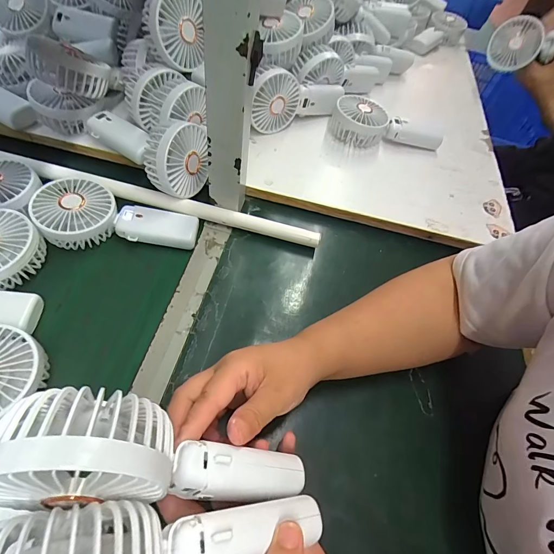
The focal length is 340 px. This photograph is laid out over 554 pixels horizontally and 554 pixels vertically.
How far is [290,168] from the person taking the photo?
19.53 inches

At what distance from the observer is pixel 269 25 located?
1.514 ft

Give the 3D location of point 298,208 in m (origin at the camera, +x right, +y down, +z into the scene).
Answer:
(0.031, -0.095, 0.472)

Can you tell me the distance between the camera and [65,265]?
390 mm

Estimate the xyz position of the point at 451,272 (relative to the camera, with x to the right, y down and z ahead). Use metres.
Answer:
(0.185, -0.005, 0.359)

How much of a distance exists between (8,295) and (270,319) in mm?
267

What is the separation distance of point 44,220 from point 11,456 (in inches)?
11.95

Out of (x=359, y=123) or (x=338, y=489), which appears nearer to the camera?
(x=338, y=489)

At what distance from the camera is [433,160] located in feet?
1.810

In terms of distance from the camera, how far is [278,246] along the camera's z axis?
442 millimetres

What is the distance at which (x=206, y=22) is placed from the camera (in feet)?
0.873

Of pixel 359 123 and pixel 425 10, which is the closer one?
pixel 359 123

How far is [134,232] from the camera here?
0.401 metres

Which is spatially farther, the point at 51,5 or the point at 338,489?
the point at 51,5

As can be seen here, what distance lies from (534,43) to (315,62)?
457 millimetres

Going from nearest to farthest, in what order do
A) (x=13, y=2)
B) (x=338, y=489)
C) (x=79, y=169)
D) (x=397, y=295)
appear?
(x=338, y=489), (x=397, y=295), (x=79, y=169), (x=13, y=2)

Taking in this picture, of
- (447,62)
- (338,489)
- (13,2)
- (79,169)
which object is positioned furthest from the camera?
(447,62)

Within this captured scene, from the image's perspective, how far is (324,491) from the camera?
0.293m

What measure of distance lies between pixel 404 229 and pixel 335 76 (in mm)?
284

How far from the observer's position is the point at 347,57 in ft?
1.925

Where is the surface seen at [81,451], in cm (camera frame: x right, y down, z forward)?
(-8.4, 7.5, 14.5)

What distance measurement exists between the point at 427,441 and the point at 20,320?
419 millimetres

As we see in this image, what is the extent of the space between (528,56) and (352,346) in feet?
2.357
